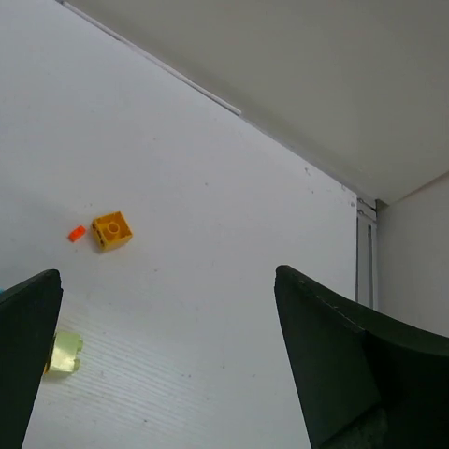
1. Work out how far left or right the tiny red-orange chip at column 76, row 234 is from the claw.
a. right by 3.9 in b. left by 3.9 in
b
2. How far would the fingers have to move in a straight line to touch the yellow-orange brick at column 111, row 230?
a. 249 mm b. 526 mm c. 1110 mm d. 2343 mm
a
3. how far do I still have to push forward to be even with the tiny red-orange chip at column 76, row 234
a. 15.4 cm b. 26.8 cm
a
